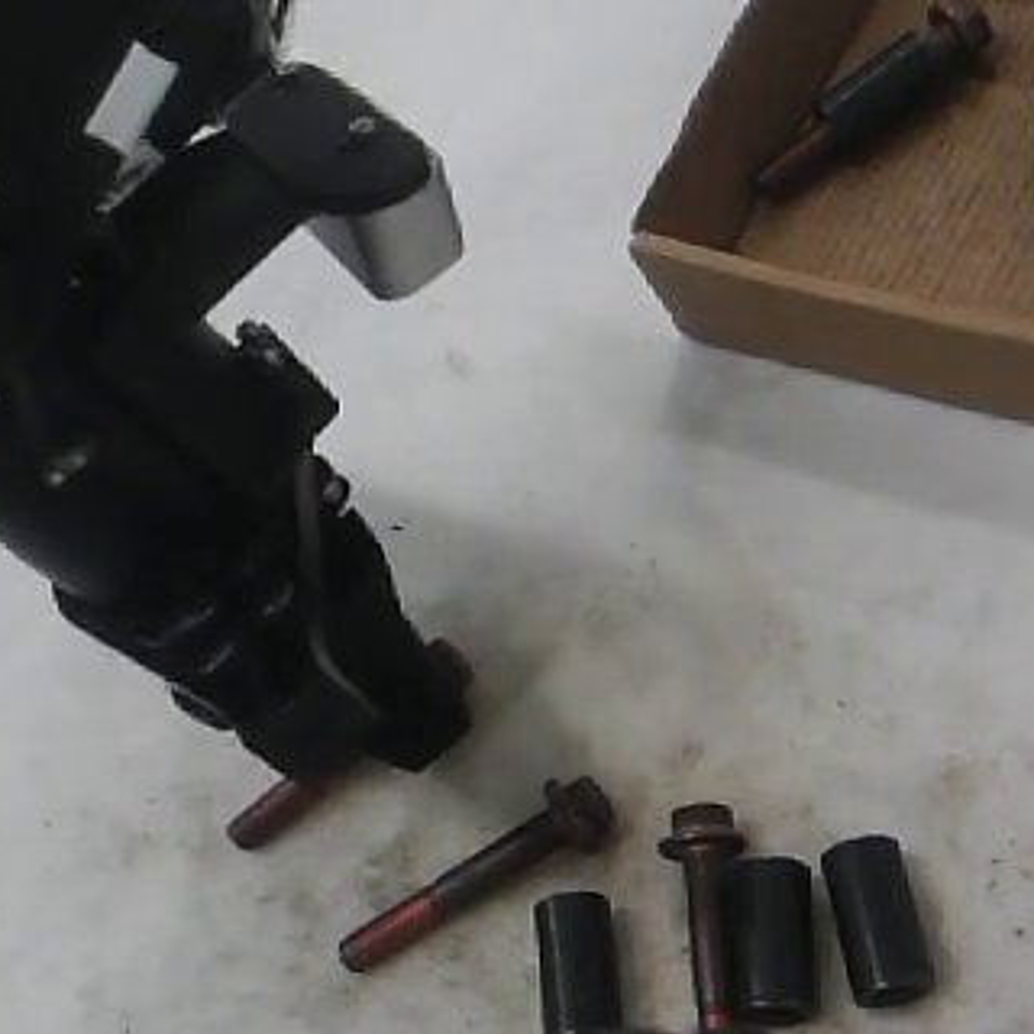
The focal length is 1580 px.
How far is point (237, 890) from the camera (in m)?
0.406
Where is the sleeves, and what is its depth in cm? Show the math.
Pixel: (770, 938)
Edges: (768, 856), (780, 1027)
Apparent size = sqrt((780 - 768)**2 + (1027 - 856)**2) = 171 px
Real size ~ 3.7 cm
Depth = focal length * real size / apparent size = 1580 * 3.7 / 171 = 34.2 cm
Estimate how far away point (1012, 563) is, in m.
0.377
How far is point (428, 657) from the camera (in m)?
0.375
